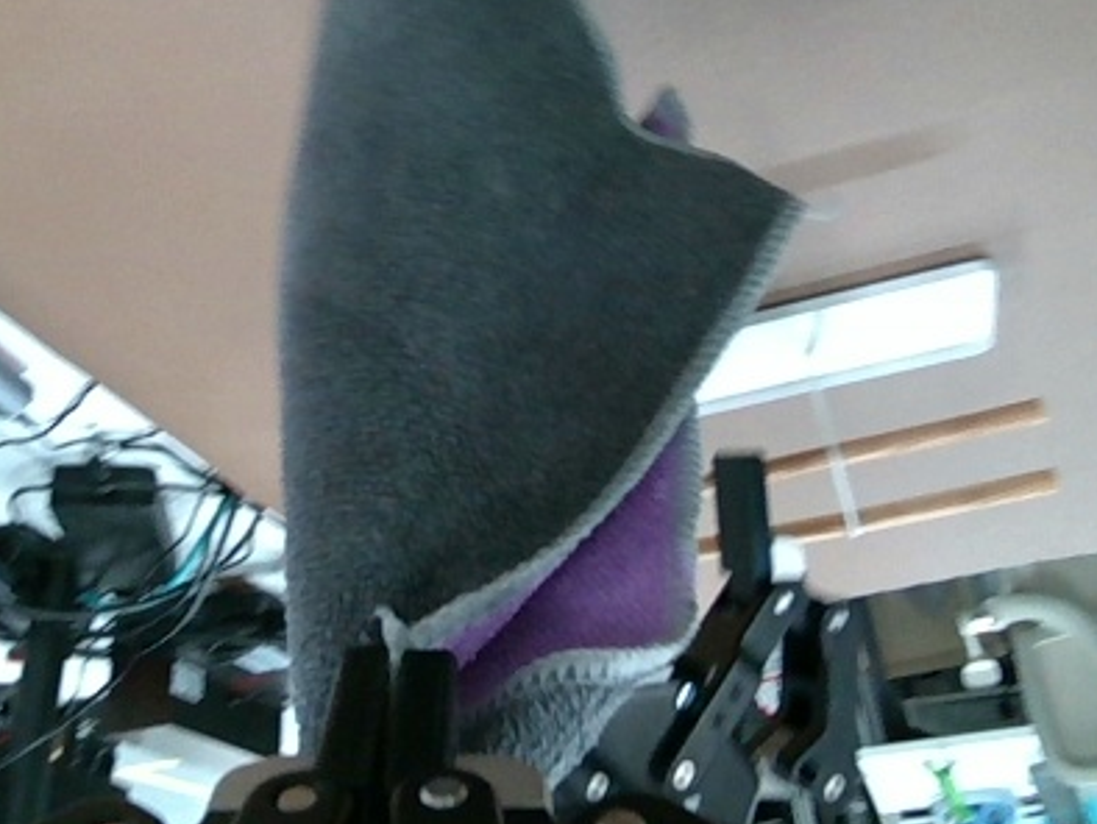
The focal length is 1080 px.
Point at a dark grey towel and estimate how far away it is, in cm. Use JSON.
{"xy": [524, 274], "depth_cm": 20.1}
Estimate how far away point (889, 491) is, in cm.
86.0
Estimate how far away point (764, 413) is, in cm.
76.1
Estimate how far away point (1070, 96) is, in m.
0.527
